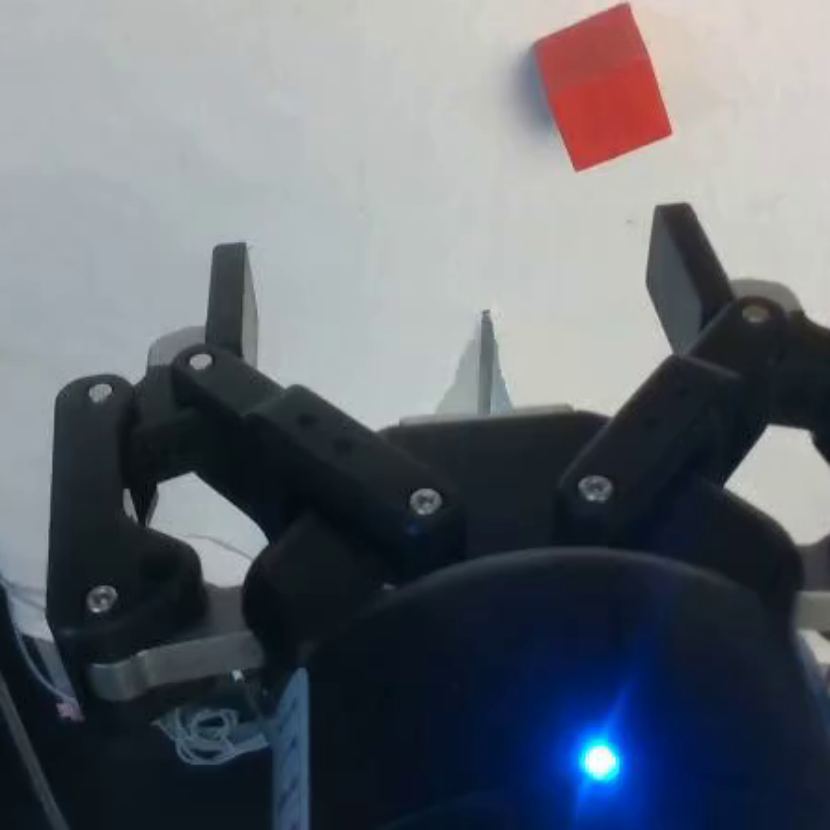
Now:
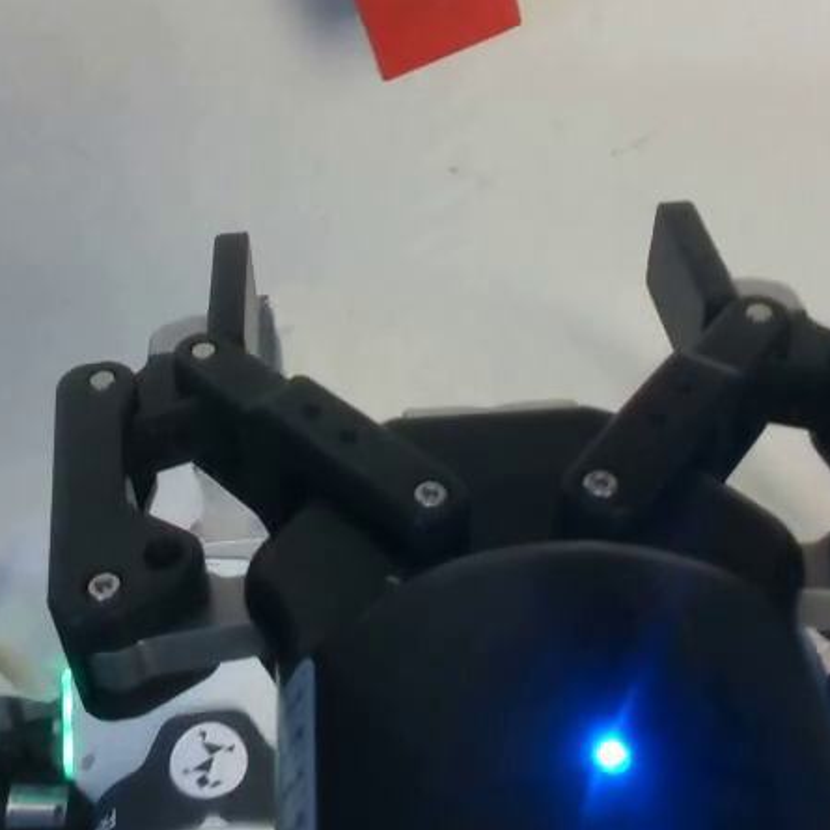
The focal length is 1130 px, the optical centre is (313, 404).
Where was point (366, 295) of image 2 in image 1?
[562, 313]
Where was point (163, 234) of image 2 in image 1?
[416, 270]
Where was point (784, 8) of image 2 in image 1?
out of view
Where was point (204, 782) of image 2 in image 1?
hidden
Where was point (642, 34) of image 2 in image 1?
[769, 129]
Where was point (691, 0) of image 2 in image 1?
[805, 106]
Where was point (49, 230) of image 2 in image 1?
[338, 269]
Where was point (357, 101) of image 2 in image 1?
[557, 180]
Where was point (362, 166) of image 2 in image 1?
[560, 223]
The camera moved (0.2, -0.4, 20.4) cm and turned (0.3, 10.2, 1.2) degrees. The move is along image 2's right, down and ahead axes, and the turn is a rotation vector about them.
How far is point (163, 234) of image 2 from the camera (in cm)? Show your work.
Same point in image 1: (416, 270)
Lens distortion: small
Without the rotation = (416, 270) rotated by (-0.3, -10.2, -1.2) degrees = (212, 276)
Shift in x = 212 - 163 = 49 px
Pixels from centre = 212 - 313 = -101 px
Depth = (focal length × move right - pixels from centre × move ahead) / shift = (1130 × 0.2 - (-101) × 20.4) / 49 = (226 - (-2060.4)) / 49 = 2286.4 / 49 = 46.7 cm
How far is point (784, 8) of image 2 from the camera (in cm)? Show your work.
Same point in image 1: out of view, so can't triangulate
Depth ≈ 43.5 cm
